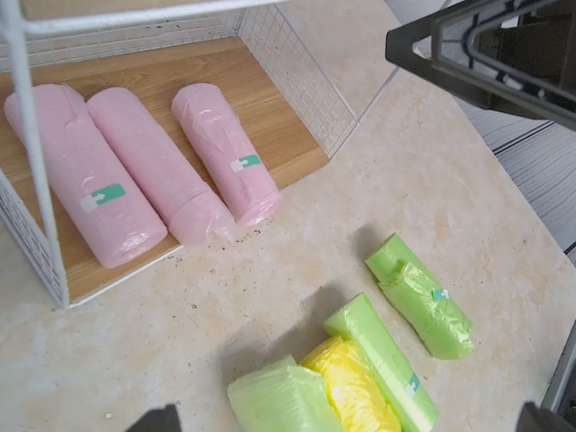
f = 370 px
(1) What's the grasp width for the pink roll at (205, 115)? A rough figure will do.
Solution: Roughly 5cm
